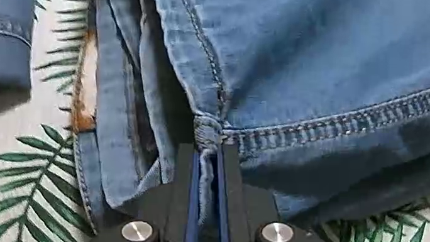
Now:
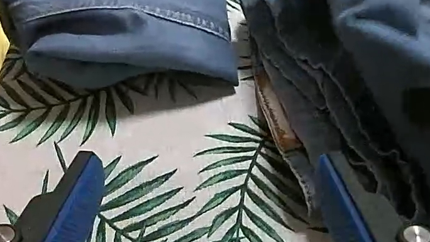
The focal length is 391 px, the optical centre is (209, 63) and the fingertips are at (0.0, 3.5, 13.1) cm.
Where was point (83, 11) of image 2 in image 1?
out of view
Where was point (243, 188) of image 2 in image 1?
[22, 219]
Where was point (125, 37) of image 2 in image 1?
out of view
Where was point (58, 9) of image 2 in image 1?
out of view
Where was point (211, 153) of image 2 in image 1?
out of view
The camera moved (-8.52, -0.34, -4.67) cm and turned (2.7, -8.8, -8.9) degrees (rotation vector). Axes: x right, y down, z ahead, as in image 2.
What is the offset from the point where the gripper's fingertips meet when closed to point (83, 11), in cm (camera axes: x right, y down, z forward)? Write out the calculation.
Match in image 1: out of view, so can't triangulate
Depth by eye ≈ 21.9 cm
Right of the camera ≈ -7.3 cm
Down from the camera ≈ -3.0 cm
Offset = (right, down, depth) − fingertips = (-7.3, -3.0, 21.9) − (0.0, 3.5, 13.1) = (-7.3, -6.5, 8.8) cm
If I closed now, would that point be between the fingertips? no
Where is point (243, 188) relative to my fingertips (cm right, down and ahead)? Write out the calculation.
Match in image 1: (22, 219)
Lens distortion: too large to triangulate
Depth by eye ≈ 19.8 cm
Right of the camera ≈ 1.8 cm
Down from the camera ≈ 6.6 cm
Offset = (right, down, depth) − fingertips = (1.8, 6.6, 19.8) − (0.0, 3.5, 13.1) = (1.8, 3.1, 6.7) cm
If I closed now, would that point be between the fingertips? no
